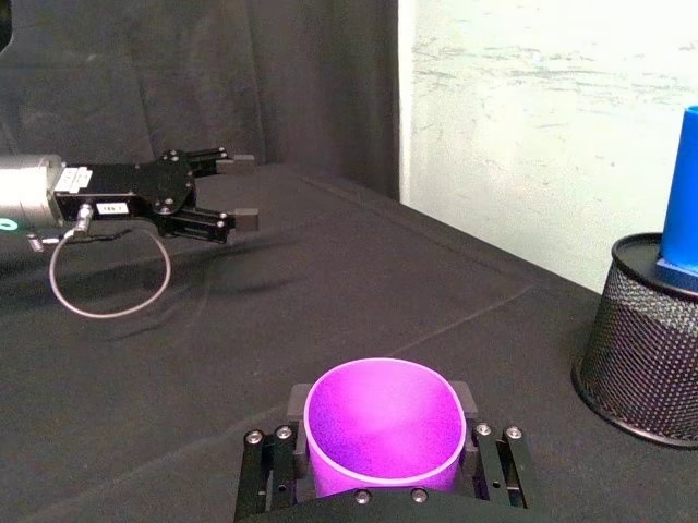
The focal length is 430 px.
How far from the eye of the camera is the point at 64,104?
2.136 feet

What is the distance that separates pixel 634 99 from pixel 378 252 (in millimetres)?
412

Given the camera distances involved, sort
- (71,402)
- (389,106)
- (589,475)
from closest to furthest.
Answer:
(589,475) → (71,402) → (389,106)

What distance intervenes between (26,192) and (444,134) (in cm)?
78.1

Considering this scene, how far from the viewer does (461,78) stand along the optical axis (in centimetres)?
83.1

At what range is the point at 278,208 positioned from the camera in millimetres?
626

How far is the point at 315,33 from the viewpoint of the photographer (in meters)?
0.83

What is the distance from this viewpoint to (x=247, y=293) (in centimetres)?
41.4

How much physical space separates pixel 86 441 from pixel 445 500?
243 mm

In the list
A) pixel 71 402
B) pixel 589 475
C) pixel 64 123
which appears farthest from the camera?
pixel 64 123

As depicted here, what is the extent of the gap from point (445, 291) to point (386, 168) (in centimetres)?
69.2

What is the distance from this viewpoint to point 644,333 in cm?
23.4

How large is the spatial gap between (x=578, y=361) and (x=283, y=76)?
0.73 meters

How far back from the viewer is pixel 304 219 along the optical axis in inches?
22.97

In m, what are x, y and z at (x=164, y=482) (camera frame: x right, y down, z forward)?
(-0.101, 0.121, 0.233)

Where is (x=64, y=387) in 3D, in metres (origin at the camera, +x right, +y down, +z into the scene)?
(-0.201, 0.089, 0.302)

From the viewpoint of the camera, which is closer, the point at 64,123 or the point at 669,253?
the point at 669,253

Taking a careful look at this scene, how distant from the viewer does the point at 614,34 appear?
57.0cm

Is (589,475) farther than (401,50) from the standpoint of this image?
No

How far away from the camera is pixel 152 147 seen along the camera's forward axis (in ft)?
2.42

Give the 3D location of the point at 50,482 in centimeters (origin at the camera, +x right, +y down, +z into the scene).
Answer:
(-16.4, 12.2, 23.5)

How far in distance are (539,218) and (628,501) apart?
60.6cm

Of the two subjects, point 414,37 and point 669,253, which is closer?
point 669,253
